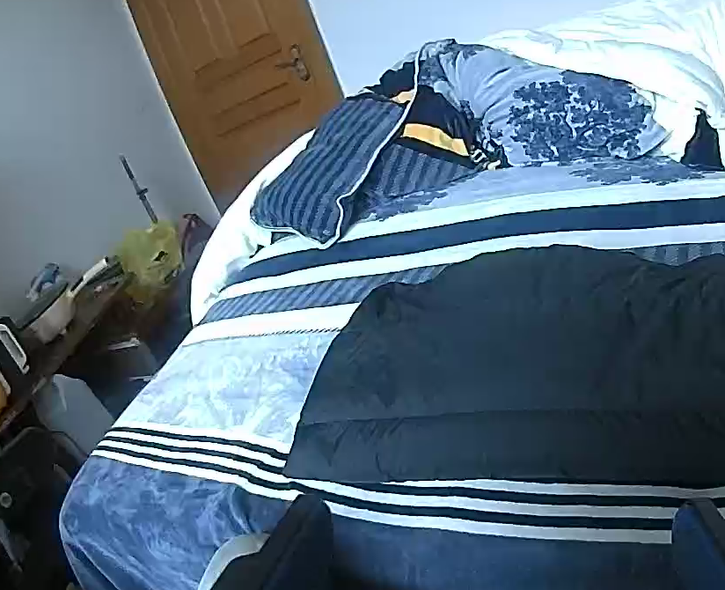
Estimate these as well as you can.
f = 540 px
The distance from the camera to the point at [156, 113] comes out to 2.78 m.
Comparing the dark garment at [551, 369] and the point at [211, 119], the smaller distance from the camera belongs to the dark garment at [551, 369].
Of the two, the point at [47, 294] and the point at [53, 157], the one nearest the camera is the point at [47, 294].
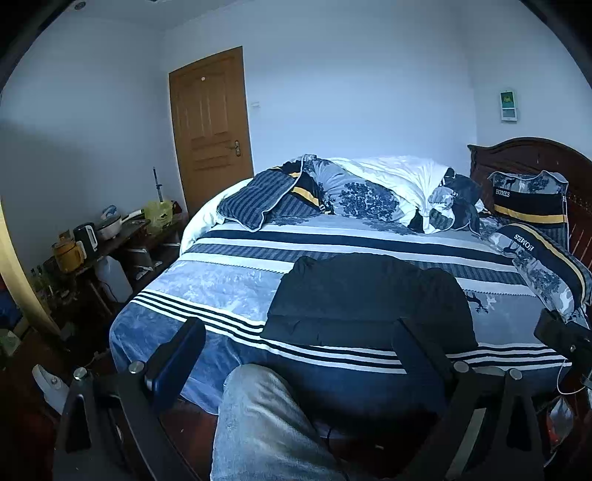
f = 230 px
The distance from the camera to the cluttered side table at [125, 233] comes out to 1.37 m.
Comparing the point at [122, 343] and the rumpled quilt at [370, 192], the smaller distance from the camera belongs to the point at [122, 343].
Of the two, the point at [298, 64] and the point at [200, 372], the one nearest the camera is the point at [200, 372].
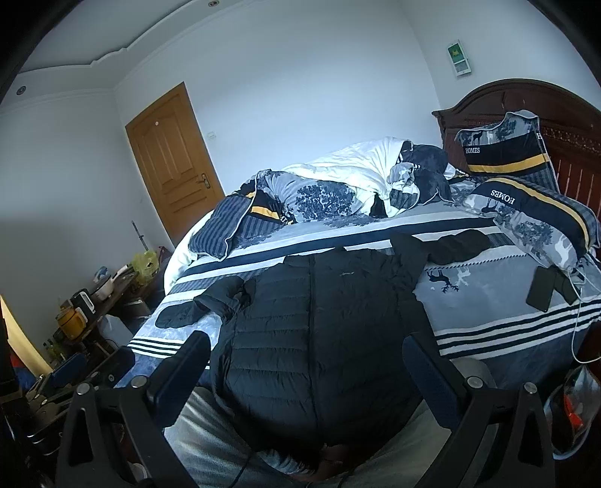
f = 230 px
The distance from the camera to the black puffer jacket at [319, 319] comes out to 0.47 m.
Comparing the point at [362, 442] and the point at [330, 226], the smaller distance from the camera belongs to the point at [362, 442].
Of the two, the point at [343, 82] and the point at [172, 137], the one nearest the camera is the point at [343, 82].
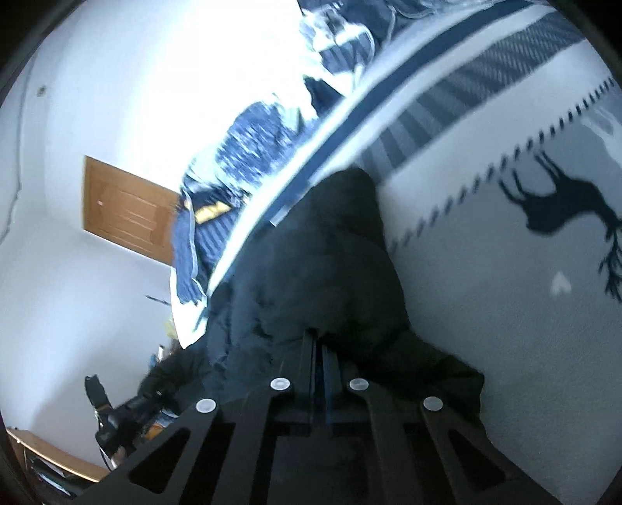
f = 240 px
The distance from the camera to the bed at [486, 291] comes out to 0.10 m.
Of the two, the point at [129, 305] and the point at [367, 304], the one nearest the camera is the point at [367, 304].
